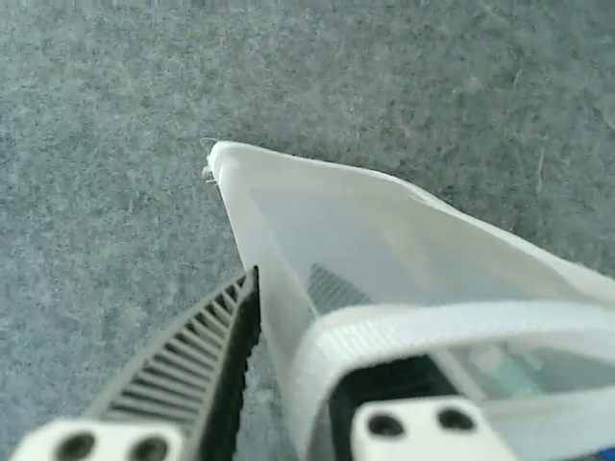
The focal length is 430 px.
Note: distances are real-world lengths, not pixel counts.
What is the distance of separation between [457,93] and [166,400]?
0.901ft

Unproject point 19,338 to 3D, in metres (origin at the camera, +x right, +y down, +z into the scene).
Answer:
(-0.181, 0.065, 0.275)

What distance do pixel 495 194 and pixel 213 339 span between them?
0.240 m

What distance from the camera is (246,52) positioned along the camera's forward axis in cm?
29.1

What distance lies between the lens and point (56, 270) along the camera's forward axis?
27.8 cm

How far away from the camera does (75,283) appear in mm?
278

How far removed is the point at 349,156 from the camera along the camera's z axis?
289 mm

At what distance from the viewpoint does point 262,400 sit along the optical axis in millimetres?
280

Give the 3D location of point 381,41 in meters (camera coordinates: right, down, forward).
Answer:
(0.050, -0.131, 0.294)

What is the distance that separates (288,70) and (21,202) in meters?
0.193

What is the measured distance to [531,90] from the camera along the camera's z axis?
292mm

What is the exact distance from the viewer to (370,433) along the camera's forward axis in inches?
2.87

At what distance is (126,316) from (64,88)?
15.4 cm

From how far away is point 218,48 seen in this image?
29.1 centimetres

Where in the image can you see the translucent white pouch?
[404,241]
